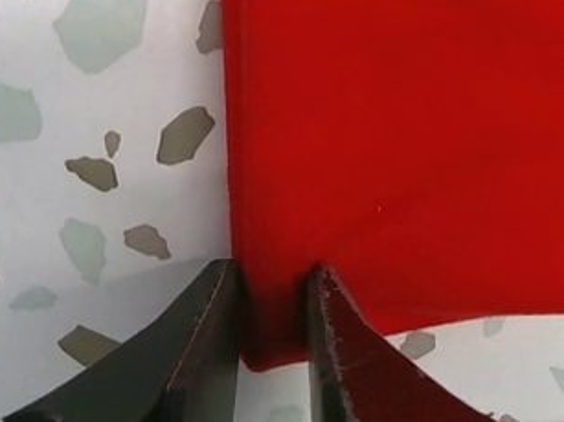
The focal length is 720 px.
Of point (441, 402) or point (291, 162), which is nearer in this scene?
point (441, 402)

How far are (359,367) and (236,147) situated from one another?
0.218 ft

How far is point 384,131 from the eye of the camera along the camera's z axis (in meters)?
0.15

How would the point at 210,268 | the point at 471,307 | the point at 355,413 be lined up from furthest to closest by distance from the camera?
the point at 471,307 > the point at 210,268 > the point at 355,413

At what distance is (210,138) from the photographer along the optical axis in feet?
0.48

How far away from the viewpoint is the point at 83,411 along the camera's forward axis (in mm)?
77

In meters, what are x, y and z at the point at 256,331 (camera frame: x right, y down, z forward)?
(-0.005, 0.025, 0.155)

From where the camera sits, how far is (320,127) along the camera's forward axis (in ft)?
0.49

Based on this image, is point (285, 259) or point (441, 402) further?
point (285, 259)

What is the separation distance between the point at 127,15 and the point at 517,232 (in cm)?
9.9

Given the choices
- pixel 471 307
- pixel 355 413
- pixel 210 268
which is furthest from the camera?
pixel 471 307

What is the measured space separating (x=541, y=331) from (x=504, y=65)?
0.07 metres

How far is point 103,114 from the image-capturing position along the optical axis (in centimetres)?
13.9

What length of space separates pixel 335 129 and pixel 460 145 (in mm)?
29

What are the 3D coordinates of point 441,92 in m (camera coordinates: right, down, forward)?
(0.034, -0.026, 0.152)

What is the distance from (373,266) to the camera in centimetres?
15.7

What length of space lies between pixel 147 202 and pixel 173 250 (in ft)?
0.04

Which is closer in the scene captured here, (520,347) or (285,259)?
(285,259)

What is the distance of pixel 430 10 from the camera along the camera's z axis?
0.15m

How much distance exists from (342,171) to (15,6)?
0.07 metres

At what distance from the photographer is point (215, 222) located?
0.15m

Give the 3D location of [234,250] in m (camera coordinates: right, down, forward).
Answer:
(-0.010, 0.008, 0.152)

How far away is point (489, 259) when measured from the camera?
0.542 ft
